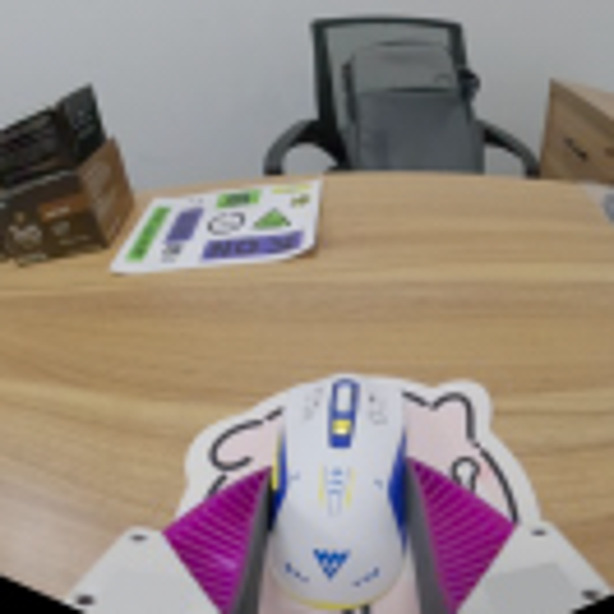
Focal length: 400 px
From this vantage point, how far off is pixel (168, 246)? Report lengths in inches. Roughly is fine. 15 in
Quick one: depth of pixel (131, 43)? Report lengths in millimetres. 1273 mm
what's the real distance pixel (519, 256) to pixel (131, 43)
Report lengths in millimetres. 1681 mm
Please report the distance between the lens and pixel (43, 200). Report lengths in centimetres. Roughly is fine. 35 cm
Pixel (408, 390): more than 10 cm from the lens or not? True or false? true
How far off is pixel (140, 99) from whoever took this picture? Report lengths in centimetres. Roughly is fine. 144 cm
